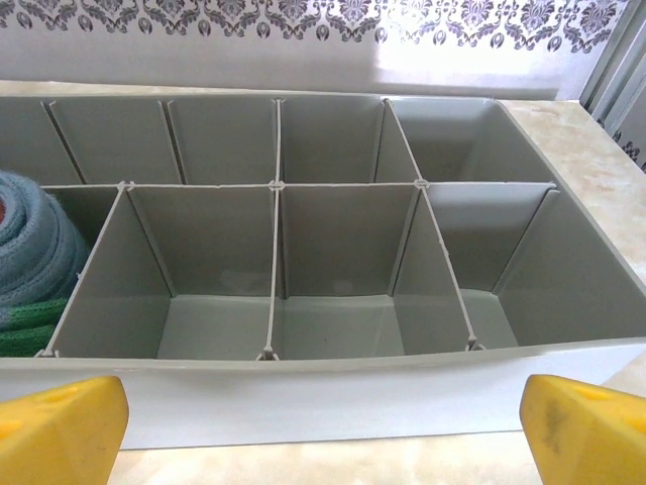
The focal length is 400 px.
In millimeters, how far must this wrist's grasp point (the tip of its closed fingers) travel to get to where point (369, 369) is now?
23

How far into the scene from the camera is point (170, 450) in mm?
165

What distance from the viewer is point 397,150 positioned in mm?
198

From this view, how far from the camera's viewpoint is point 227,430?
0.495ft

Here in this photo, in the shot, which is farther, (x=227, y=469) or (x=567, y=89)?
(x=567, y=89)

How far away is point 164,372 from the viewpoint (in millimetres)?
109

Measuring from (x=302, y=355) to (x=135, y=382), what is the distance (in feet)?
0.32

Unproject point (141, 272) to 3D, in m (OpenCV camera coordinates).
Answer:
(-0.081, 0.011, 0.177)

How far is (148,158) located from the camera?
9.39 inches

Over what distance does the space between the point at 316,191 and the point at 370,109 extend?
7.4 cm

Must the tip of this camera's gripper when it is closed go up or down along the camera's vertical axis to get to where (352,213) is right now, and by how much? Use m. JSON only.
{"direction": "up", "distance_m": 0.050}

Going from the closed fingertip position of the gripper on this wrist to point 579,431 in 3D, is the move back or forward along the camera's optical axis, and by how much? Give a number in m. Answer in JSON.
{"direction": "back", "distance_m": 0.019}

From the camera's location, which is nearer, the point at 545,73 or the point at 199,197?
the point at 199,197

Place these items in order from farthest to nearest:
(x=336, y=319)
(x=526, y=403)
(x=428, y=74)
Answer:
(x=428, y=74)
(x=336, y=319)
(x=526, y=403)

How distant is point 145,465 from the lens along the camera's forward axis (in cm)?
16.1

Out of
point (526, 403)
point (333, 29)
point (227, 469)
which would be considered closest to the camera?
point (526, 403)

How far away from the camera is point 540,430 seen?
0.09 meters

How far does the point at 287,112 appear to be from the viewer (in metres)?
0.22

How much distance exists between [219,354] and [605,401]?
0.529 feet

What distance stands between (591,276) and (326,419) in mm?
113

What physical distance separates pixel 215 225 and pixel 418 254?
0.09 m

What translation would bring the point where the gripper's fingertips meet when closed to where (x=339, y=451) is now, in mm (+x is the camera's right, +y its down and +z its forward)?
(6, 51, 74)

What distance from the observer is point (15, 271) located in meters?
0.12

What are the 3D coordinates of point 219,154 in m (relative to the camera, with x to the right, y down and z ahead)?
(-0.063, -0.056, 0.240)

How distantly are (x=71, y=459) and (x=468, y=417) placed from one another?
13.6 cm

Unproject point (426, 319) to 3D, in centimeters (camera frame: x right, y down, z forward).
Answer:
(4.3, 3.1, 16.7)

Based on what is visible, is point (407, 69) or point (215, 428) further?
point (407, 69)
